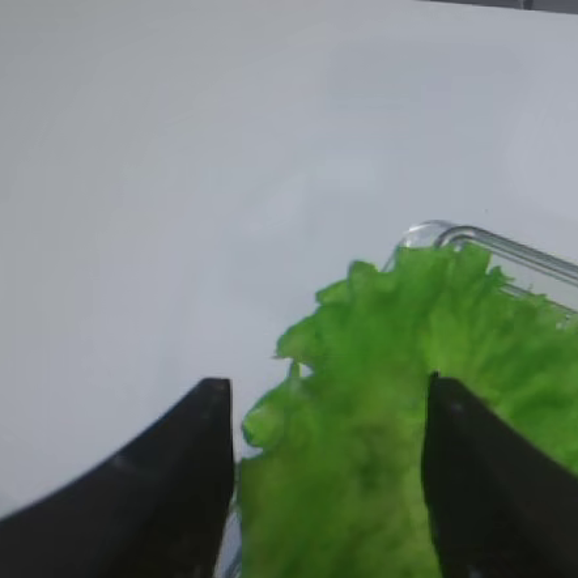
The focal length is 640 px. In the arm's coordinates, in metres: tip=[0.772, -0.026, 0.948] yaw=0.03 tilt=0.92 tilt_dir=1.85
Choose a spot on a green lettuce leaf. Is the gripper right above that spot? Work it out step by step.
Green lettuce leaf: pixel (335, 535)
Spot straight below the gripper: (369, 503)
Error right in the image ~ -0.007 m
Error up in the image ~ -0.008 m
Image right, in the arm's axes = (cos(yaw), sin(yaw)) = (cos(0.03), sin(0.03)) = (1.000, 0.030)
Image up, in the arm's axes = (-sin(yaw), cos(yaw)) = (-0.030, 1.000)
Move = error right * image right + error up * image up = -0.007 * (1.000, 0.030) + (-0.008) * (-0.030, 1.000) = (-0.007, -0.008) m
Goal = tip + move = (0.772, -0.026) + (-0.007, -0.008) = (0.765, -0.034) m
Distance to move = sqrt((-0.007)**2 + (-0.008)**2) = 0.011 m
Lined up (within 0.02 m)? 0.011 < 0.02, so yes
